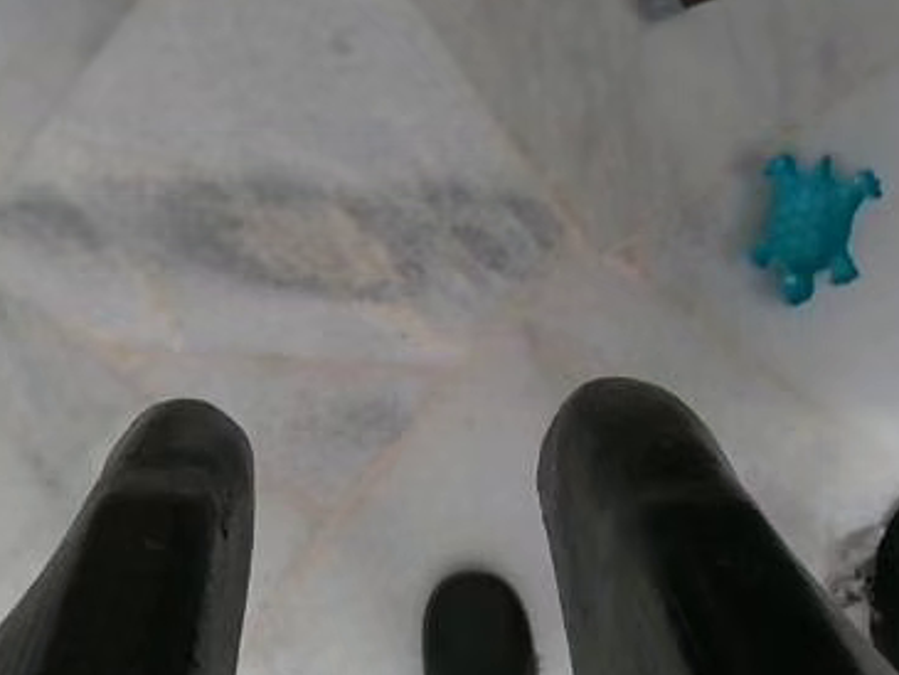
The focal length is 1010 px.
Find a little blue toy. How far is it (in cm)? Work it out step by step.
Position in the image: (811, 222)
Edges: (804, 301), (827, 155)
Span in the image = √((827 − 804)² + (301 − 155)²) = 148 px
Actual span ≈ 9.0 cm
Depth = focal length × actual span ÷ span in the image = 1010 × 9.0 ÷ 148 = 61.4 cm
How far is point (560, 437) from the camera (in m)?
0.10
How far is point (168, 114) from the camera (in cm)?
65.9
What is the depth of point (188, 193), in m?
0.66
